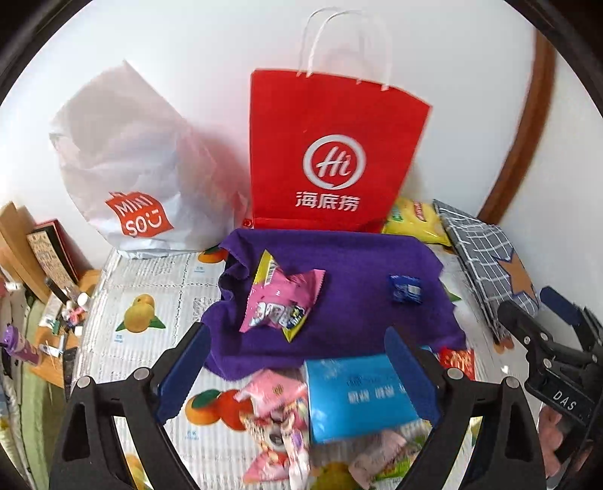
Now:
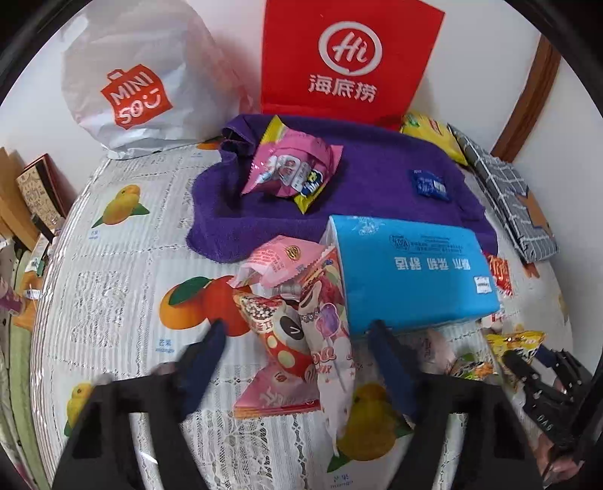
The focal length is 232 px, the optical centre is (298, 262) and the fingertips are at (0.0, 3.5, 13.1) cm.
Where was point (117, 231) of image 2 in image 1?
[140, 340]
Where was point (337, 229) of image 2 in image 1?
[308, 374]
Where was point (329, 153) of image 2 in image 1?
[311, 282]
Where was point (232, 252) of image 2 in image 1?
[235, 376]
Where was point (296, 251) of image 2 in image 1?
[280, 388]
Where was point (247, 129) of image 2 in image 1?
[242, 247]
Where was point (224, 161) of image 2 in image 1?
[225, 300]
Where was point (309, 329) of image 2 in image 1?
[286, 442]
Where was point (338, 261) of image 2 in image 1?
[307, 399]
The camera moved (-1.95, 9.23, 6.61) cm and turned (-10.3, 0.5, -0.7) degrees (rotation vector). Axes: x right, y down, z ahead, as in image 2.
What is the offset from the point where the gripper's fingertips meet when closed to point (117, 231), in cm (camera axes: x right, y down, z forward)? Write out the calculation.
In image 1: (140, 340)
Lens distortion: too large to triangulate
Depth by eye ~ 19.8 cm
Right of the camera ~ -19.9 cm
Down from the camera ~ -3.4 cm
Offset = (right, down, depth) - fingertips = (-19.9, -3.4, 19.8) - (0.0, 3.5, 13.1) = (-19.9, -6.9, 6.7) cm
Between the fingers? no
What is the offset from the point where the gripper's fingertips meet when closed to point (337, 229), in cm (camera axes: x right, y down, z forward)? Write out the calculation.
In image 1: (308, 374)
Lens distortion: too large to triangulate
Depth by eye ~ 15.7 cm
Right of the camera = (x - centre x) * depth / focal length = (337 - 298) * 15.7 / 232 = 2.6 cm
Down from the camera = (y - centre y) * depth / focal length = (229 - 262) * 15.7 / 232 = -2.2 cm
Offset = (right, down, depth) - fingertips = (2.6, -2.2, 15.7) - (0.0, 3.5, 13.1) = (2.6, -5.7, 2.6) cm
Between the fingers? no
